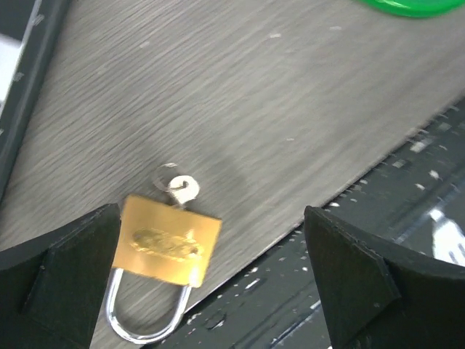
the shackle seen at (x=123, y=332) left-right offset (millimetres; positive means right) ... -62
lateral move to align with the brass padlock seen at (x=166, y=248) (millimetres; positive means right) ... -30
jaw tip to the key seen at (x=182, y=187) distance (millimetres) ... 78
